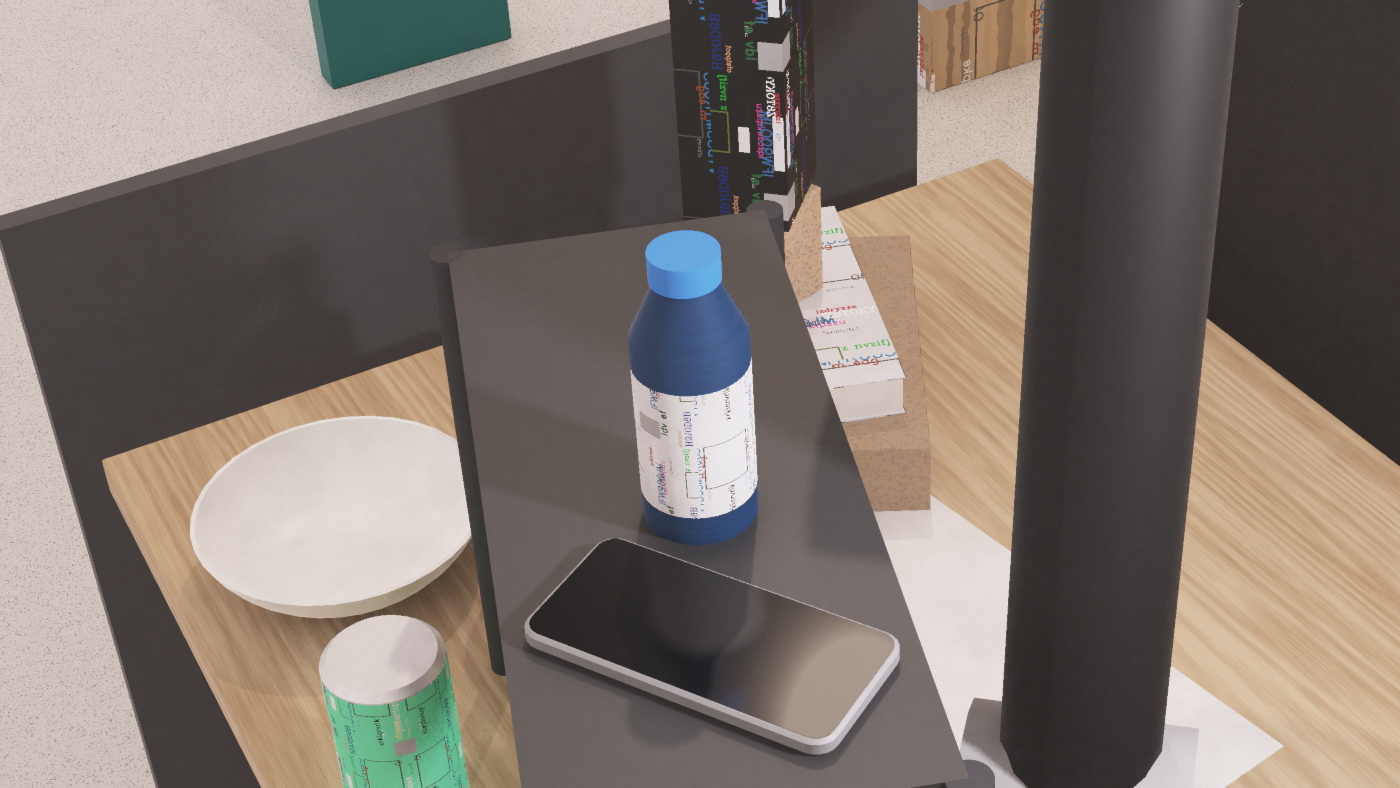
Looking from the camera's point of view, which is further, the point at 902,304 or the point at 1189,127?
the point at 902,304

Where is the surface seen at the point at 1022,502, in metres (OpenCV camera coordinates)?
(0.135, 0.045, 0.932)

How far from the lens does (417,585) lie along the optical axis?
4.327 feet

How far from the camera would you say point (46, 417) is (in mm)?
2760

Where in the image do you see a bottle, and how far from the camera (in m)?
(693, 396), 0.899 m

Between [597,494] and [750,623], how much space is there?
116 mm

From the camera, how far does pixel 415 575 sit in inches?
54.17

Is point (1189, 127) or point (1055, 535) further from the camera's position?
point (1055, 535)

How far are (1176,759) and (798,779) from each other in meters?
0.228

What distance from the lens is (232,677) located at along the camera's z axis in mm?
1319

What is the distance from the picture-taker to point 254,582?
136.8 centimetres

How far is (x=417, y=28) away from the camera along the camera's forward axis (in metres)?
3.403

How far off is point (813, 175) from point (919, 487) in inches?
8.32

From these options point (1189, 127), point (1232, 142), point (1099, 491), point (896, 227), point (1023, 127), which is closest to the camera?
point (1189, 127)

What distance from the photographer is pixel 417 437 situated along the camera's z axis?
4.699ft

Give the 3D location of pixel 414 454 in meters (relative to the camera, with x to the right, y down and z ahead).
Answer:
(-0.184, 0.039, 1.434)

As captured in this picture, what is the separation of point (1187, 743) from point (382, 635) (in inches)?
16.52

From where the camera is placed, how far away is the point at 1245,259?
159.9 cm
